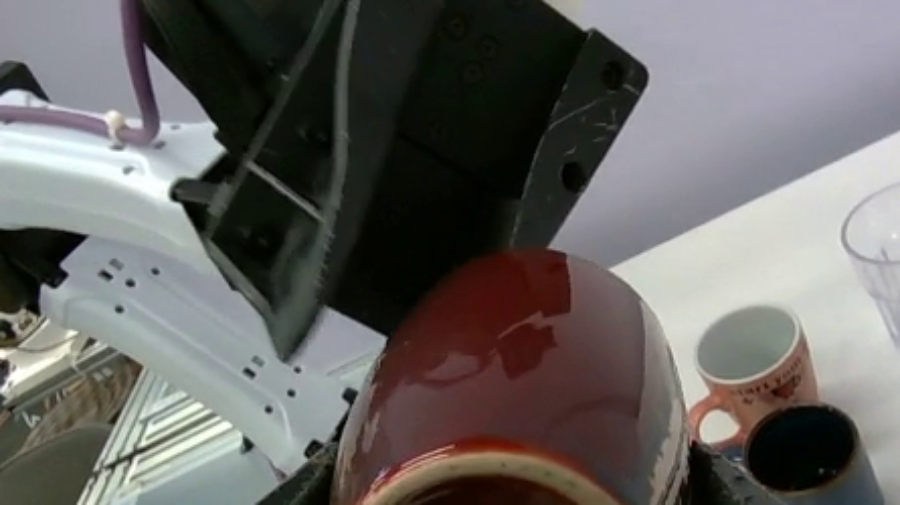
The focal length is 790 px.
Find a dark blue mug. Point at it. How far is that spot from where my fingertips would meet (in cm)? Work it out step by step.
Where the fingertips would meet: at (520, 468), depth ≈ 14.9 cm
Dark blue mug: at (805, 457), depth ≈ 46.2 cm
Forward = object depth - fingertip depth = 46.2 - 14.9 = 31.3 cm
Right of the fingertips ≈ 16.3 cm
Down from the fingertips ≈ 3.8 cm
Straight-line distance = √(forward² + right² + down²) = √(31.3² + 16.3² + 3.8²) = 35.5 cm
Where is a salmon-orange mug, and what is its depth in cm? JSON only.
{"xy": [779, 370], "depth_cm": 47.1}
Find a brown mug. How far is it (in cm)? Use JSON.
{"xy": [508, 491], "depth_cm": 9.8}
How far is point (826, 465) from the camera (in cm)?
46.0
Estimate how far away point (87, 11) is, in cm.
70.6
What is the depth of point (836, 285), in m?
0.616
